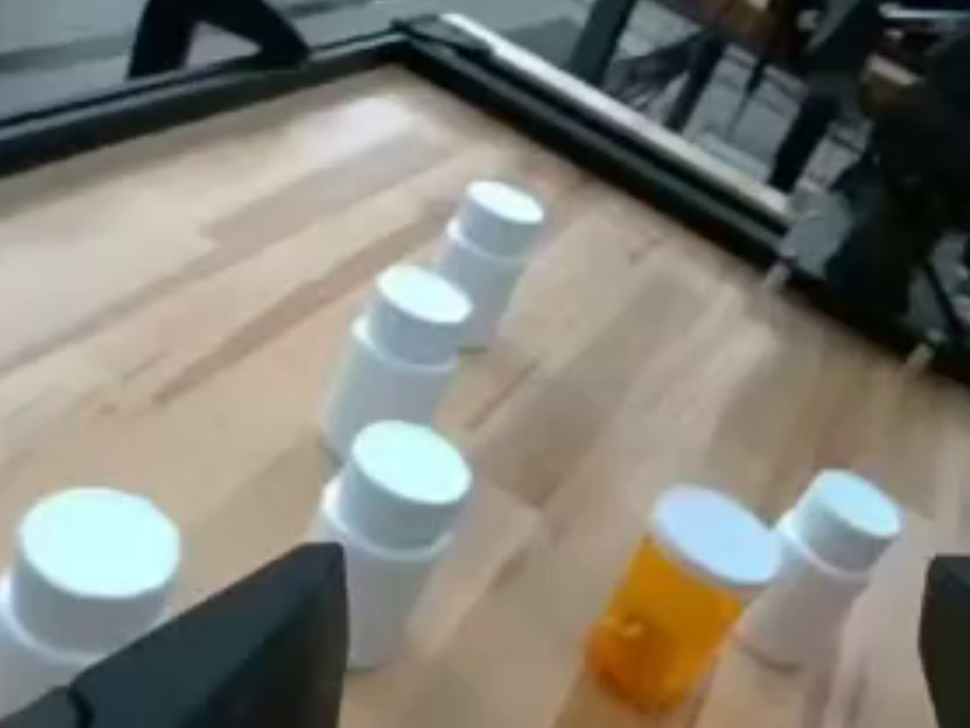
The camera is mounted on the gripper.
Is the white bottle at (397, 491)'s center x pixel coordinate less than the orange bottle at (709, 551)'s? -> yes
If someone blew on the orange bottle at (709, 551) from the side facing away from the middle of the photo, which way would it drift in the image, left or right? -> left
